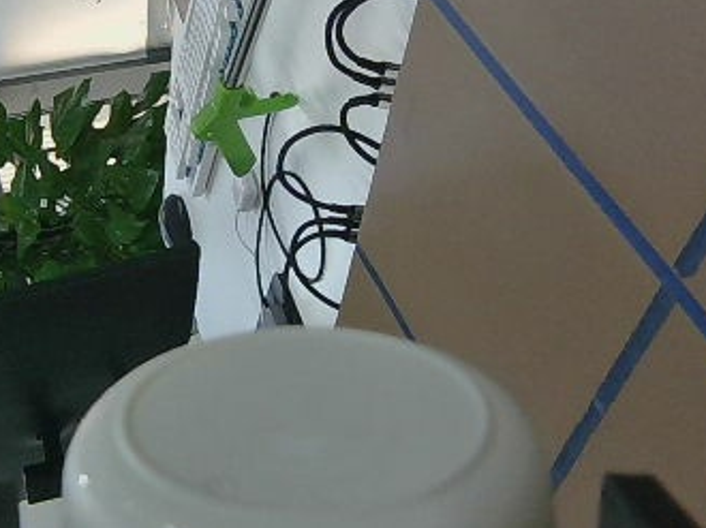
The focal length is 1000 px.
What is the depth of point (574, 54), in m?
0.47
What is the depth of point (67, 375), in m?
1.03
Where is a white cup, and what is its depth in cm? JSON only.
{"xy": [283, 492], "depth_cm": 11.2}
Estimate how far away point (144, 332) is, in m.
1.03
